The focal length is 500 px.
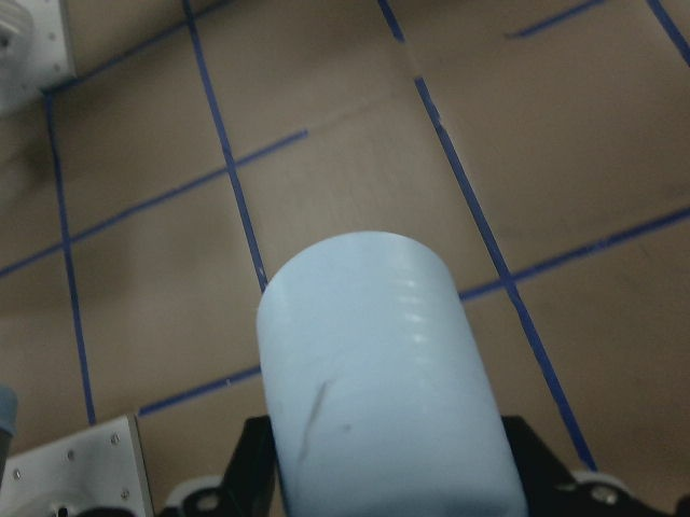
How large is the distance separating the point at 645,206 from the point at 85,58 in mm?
600

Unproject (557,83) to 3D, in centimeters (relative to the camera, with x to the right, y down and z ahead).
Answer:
(19.5, -16.2, 46.3)

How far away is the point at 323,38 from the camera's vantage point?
1.669 feet

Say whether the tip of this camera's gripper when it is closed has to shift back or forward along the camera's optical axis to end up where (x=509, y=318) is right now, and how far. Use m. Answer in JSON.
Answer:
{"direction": "forward", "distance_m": 0.305}

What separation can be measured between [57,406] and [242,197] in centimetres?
31.7

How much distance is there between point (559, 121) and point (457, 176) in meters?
0.103

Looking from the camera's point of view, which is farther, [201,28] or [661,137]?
[201,28]

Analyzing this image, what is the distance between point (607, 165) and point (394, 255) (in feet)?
1.275

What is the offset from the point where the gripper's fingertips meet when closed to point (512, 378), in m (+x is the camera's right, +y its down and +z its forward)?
(0.141, 0.054, 0.304)

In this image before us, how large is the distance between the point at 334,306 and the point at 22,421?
0.536 meters

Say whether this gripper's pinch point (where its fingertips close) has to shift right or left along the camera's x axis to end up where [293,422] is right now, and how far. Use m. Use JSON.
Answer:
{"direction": "left", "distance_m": 0.025}

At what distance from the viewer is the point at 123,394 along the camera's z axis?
542 millimetres

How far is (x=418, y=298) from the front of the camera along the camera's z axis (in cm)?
13.8

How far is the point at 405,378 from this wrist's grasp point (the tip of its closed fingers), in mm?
50

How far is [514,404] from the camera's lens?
0.464 meters

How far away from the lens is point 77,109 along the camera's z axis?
56.4 cm

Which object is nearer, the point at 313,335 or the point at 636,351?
the point at 313,335

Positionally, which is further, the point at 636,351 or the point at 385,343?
the point at 636,351

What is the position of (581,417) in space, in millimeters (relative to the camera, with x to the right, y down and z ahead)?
(210, 143, 450)

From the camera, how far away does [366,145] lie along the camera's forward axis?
1.629 ft

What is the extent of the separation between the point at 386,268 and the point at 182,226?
43.6 cm

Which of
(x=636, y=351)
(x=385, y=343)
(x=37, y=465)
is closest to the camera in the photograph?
(x=385, y=343)

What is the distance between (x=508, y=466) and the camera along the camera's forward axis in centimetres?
11.8

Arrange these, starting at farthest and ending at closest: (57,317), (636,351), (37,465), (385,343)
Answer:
(57,317)
(37,465)
(636,351)
(385,343)

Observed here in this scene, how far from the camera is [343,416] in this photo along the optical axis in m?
0.116

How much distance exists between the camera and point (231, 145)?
0.525m

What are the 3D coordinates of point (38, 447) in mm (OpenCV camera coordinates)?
(-322, 197, 520)
